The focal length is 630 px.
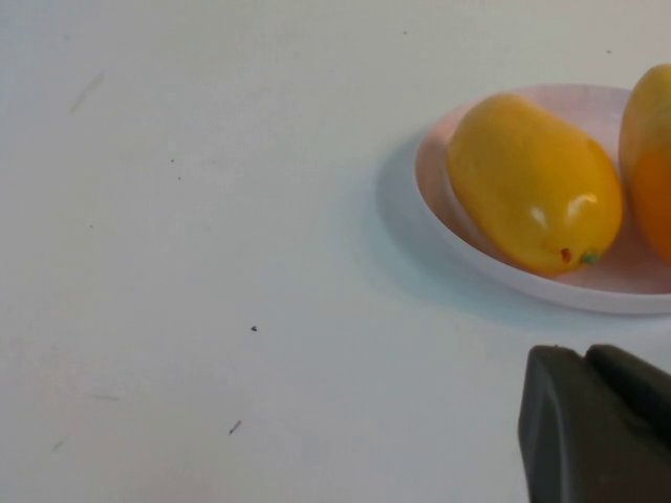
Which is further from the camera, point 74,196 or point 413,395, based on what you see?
point 74,196

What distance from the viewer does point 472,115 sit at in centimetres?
31.7

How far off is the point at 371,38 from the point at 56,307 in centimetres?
33.4

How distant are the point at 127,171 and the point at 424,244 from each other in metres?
0.186

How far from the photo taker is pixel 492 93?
0.436 m

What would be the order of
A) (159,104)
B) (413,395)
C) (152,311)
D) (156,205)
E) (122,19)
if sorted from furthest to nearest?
(122,19) → (159,104) → (156,205) → (152,311) → (413,395)

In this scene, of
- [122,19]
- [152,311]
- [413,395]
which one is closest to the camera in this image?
[413,395]

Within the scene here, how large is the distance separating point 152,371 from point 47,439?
0.152 ft

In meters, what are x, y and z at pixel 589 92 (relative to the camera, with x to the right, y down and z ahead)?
(0.157, -0.106, 0.392)

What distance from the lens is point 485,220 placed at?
28.7cm

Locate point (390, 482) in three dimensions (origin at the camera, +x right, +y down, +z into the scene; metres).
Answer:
(0.021, 0.077, 0.228)

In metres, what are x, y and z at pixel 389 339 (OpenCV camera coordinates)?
(0.025, 0.032, 0.278)

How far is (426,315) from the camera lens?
28.7 cm

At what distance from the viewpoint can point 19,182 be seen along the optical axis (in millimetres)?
379

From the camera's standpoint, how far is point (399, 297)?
0.296 meters

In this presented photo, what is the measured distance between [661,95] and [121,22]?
44.1 centimetres

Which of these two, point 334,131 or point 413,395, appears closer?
point 413,395

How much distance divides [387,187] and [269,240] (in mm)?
77

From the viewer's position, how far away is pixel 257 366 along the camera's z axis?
0.269 meters

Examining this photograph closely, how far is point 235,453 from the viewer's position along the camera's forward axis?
23.9 cm

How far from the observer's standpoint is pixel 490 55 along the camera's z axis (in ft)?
1.577

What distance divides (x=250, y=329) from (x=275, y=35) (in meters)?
0.322
